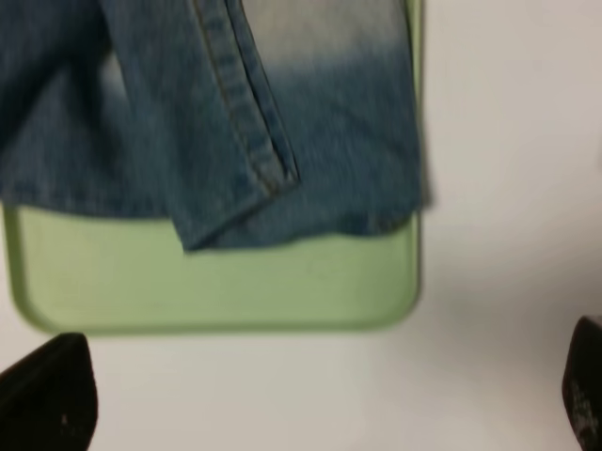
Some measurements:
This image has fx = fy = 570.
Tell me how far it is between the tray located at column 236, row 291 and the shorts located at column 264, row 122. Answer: 11.1 centimeters
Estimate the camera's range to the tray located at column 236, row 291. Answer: 36.6 centimeters
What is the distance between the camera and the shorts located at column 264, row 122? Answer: 32.6 centimeters
